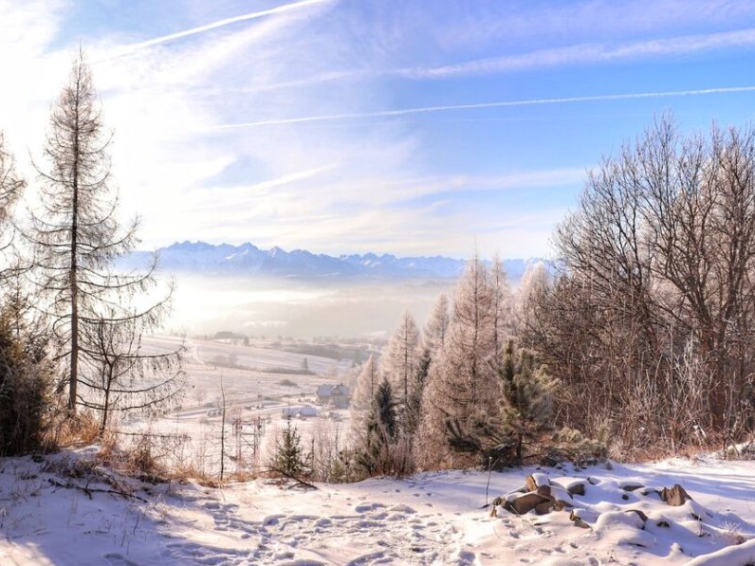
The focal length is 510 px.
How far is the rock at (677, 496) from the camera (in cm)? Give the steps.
Opposite edges: (666, 486), (682, 505)
Actual size ≈ 23.4 cm
Size in the image = √((682 − 666)² + (505 − 486)²) = 25 px
Distance from the camera = focal length × actual size ÷ size in the image = 510 × 23.4 ÷ 25 = 477.4 cm
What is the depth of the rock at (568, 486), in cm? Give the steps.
Opposite edges: (550, 483), (585, 485)
Actual size ≈ 36.6 cm
Size in the image = √((585 − 550)² + (485 − 483)²) = 35 px
Distance from the camera = focal length × actual size ÷ size in the image = 510 × 36.6 ÷ 35 = 533.3 cm
